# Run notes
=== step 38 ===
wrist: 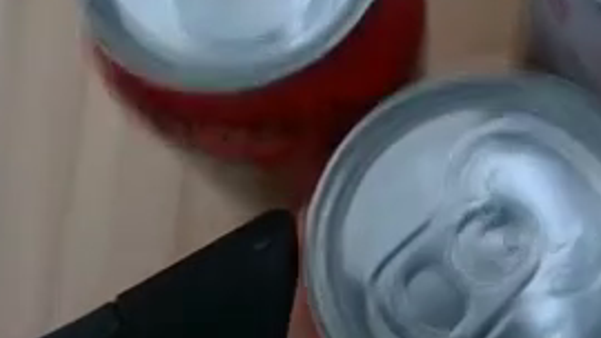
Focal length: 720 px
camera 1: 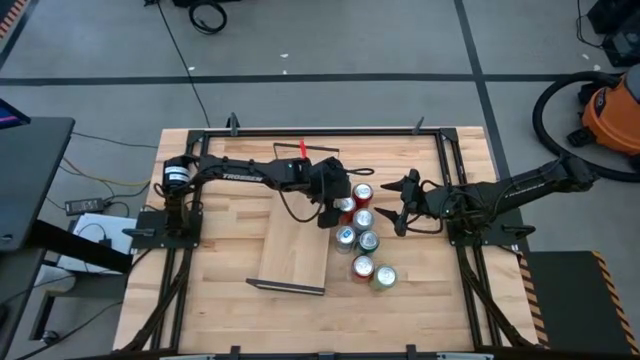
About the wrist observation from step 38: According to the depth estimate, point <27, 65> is 27.6 cm from the camera.
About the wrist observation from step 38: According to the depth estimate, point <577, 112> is 10.5 cm from the camera.
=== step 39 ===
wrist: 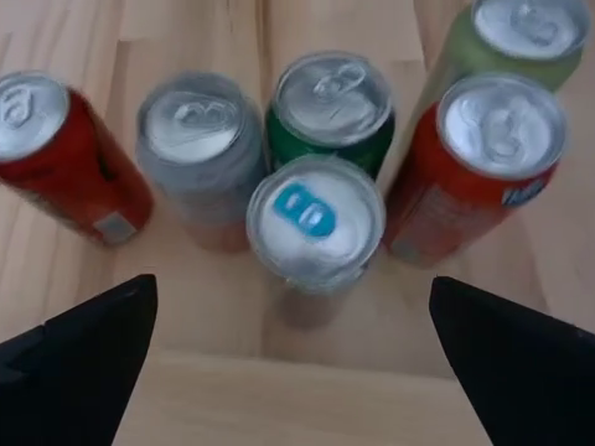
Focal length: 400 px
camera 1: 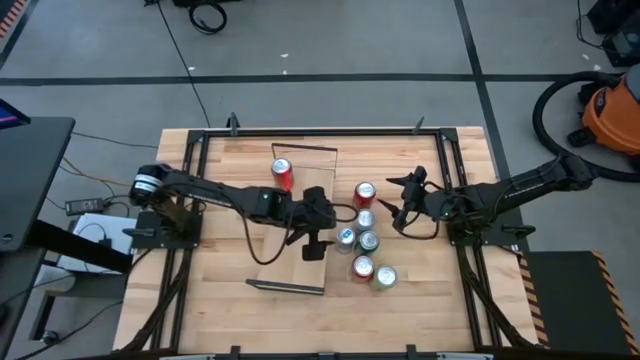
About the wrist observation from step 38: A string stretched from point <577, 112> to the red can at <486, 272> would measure 2.8 cm.
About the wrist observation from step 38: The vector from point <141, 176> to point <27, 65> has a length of 6.3 cm.
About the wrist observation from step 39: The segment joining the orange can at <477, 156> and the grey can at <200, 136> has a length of 12.5 cm.
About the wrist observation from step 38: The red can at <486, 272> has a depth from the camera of 10.3 cm.
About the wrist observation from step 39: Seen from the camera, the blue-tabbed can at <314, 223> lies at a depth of 15.7 cm.
